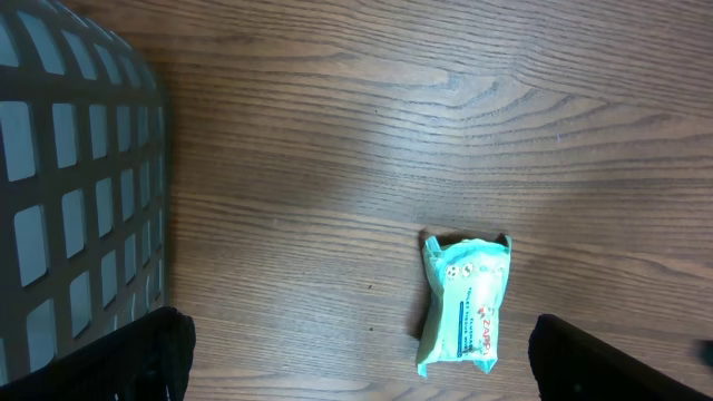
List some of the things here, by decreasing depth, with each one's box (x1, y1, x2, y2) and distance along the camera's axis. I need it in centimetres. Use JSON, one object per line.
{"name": "light blue snack packet", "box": [417, 236, 511, 376], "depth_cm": 28.9}
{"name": "gray plastic basket", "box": [0, 0, 168, 384], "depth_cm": 15.1}

